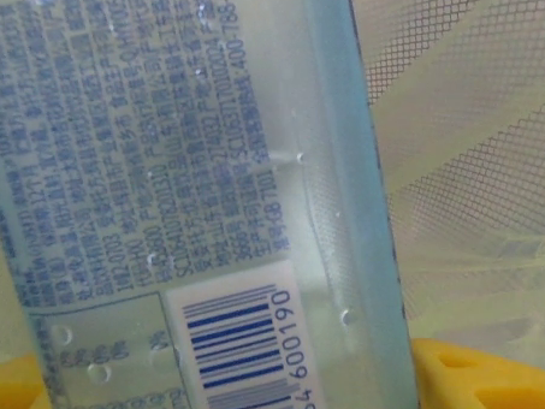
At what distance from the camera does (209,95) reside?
0.177 feet

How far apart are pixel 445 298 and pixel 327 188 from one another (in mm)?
168

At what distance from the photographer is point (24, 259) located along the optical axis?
54 mm

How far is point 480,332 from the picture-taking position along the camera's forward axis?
18.9cm

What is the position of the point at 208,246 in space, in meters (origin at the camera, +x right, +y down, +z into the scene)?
(-0.008, 0.005, 0.056)

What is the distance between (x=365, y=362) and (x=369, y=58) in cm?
17.0

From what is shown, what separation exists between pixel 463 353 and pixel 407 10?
0.15 m

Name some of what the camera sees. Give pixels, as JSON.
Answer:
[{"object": "clear blue-labelled bottle", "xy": [170, 136]}]

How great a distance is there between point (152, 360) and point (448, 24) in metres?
0.17

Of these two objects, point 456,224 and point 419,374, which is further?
point 456,224

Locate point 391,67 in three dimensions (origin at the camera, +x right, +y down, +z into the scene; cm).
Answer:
(5.2, -6.0, 20.7)

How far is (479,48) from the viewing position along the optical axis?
0.17 metres

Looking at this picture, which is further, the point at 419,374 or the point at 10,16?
the point at 419,374

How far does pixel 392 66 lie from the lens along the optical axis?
0.21 metres

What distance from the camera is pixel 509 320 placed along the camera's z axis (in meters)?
0.18

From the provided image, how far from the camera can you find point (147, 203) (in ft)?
0.18

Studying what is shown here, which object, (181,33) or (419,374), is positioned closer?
(181,33)

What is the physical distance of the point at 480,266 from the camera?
19.1cm
